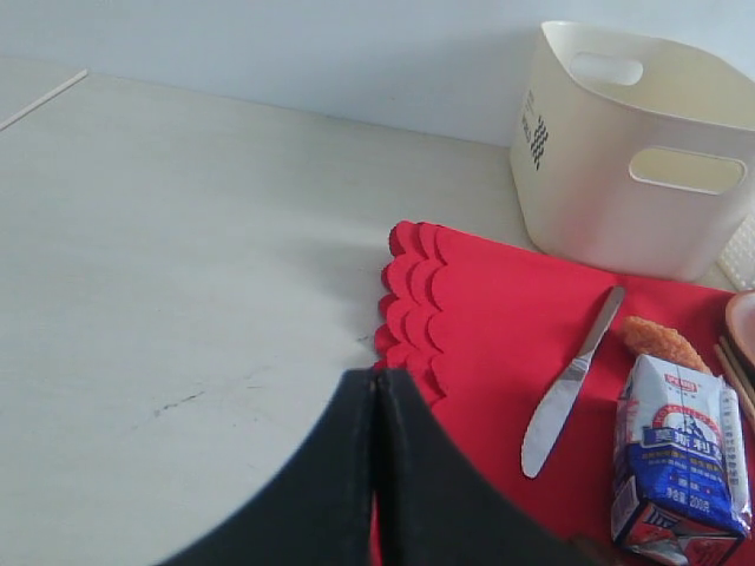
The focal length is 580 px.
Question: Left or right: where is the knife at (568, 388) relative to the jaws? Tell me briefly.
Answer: Pretty sure it's right.

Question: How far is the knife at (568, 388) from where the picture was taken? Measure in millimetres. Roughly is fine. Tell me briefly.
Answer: Its depth is about 364 millimetres.

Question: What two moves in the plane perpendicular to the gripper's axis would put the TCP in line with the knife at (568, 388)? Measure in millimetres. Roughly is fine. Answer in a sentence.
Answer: It's 118 millimetres right and 133 millimetres down in the gripper's frame.

